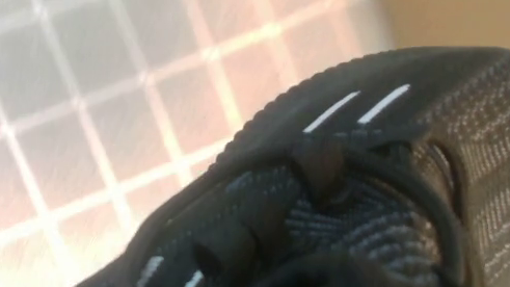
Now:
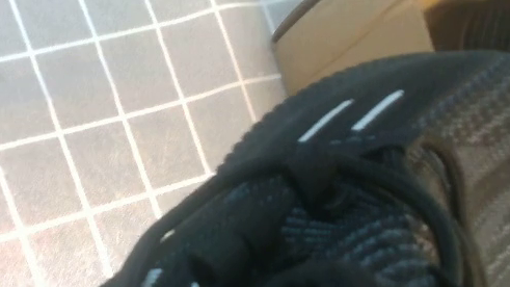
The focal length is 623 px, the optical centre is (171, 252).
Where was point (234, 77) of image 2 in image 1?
out of view
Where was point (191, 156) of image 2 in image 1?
[246, 18]
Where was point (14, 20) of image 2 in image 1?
out of view
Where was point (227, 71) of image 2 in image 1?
out of view
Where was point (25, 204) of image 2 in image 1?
[78, 77]
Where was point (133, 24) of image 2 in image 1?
out of view
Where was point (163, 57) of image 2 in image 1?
out of view
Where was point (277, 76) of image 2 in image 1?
out of view
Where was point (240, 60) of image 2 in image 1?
out of view
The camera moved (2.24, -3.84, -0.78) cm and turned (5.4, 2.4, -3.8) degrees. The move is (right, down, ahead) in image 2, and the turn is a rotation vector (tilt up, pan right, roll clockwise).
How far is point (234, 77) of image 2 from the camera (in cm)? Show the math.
In image 1: out of view, so can't triangulate
Depth by eye ≈ 39.2 cm
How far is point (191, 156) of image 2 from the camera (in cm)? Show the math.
In image 1: (246, 18)
Lens distortion: small
Corrected for the turn = (246, 18) rotated by (-5.4, -2.4, 3.8) degrees = (231, 88)
Parallax in y = 88 - 156 = -68 px
Pixels from centre = 88 - 252 = -164 px
Depth = (focal length × move down - pixels from centre × move ahead) / parallax = (623 × (-3.84) - (-164) × (-0.78)) / (-68) = (-2392.32 - 127.92) / (-68) = -2520.24 / (-68) = 37.1 cm
